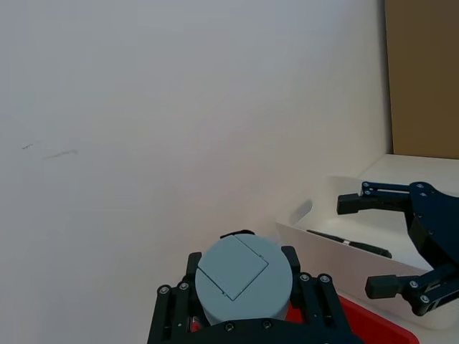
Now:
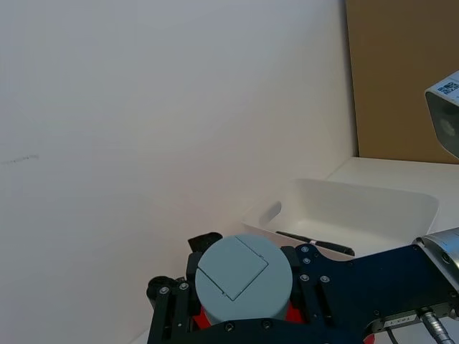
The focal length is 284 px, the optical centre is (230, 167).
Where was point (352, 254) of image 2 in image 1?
[389, 256]
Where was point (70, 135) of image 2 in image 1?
[106, 131]
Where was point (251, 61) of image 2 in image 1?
[283, 55]
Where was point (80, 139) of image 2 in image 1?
[116, 135]
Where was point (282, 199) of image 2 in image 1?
[313, 197]
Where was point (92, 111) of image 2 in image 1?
[127, 107]
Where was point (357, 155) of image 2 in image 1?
[391, 152]
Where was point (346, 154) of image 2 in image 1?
[379, 151]
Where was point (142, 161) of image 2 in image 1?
[174, 157]
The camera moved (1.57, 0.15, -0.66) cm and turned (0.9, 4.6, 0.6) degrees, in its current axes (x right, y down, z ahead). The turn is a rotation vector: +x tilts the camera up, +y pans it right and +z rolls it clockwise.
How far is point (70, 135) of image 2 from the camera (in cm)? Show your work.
In image 1: (106, 131)
Lens distortion: small
With the camera's turn undone = (106, 131) rotated by (-0.9, -4.6, -0.6) degrees = (78, 136)
Parallax in x = 78 - 70 = 8 px, too small to triangulate
Estimated depth ≈ 39.3 cm
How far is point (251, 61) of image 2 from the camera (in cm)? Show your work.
In image 1: (283, 55)
Lens distortion: small
With the camera's turn undone = (283, 55) rotated by (-0.9, -4.6, -0.6) degrees = (258, 61)
Parallax in x = 258 - 251 = 7 px, too small to triangulate
Estimated depth ≈ 59.9 cm
